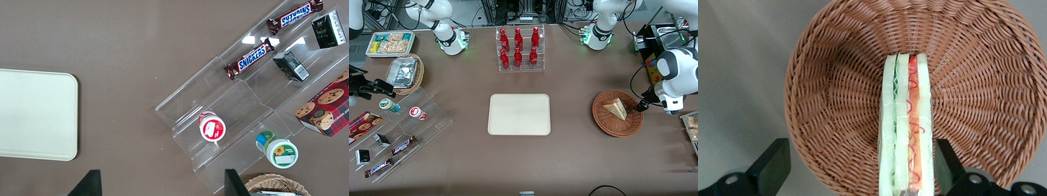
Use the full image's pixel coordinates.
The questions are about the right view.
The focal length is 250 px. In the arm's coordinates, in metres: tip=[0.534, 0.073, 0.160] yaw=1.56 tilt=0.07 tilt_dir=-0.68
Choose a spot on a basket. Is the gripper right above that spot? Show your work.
Basket: at (837, 67)
Where the gripper would land: (877, 79)
Error right in the picture: about -0.050 m
Error up in the picture: about 0.015 m
Picture right, in the arm's axes = (cos(yaw), sin(yaw)) = (cos(1.56), sin(1.56)) = (0.011, 1.000)
Picture up, in the arm's axes = (-sin(yaw), cos(yaw)) = (-1.000, 0.011)
Move = error right * picture right + error up * picture up = -0.050 * (0.011, 1.000) + 0.015 * (-1.000, 0.011) = (-0.016, -0.050) m
Target = tip + move = (0.534, 0.073) + (-0.016, -0.050) = (0.518, 0.023) m
Distance to move = sqrt((-0.016)^2 + (-0.050)^2) = 0.052 m
Lined up (within 0.02 m)? 0.052 >= 0.02, so no
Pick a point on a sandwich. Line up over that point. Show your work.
Sandwich: at (906, 124)
Where the gripper would land: (877, 79)
Error right in the picture: about 0.032 m
Error up in the picture: about -0.025 m
Picture right, in the arm's axes = (cos(yaw), sin(yaw)) = (cos(1.56), sin(1.56)) = (0.011, 1.000)
Picture up, in the arm's axes = (-sin(yaw), cos(yaw)) = (-1.000, 0.011)
Move = error right * picture right + error up * picture up = 0.032 * (0.011, 1.000) + (-0.025) * (-1.000, 0.011) = (0.025, 0.032) m
Target = tip + move = (0.534, 0.073) + (0.025, 0.032) = (0.559, 0.105) m
Distance to move = sqrt(0.025^2 + 0.032^2) = 0.041 m
Lined up before moving (within 0.02 m)? 0.041 >= 0.02, so no
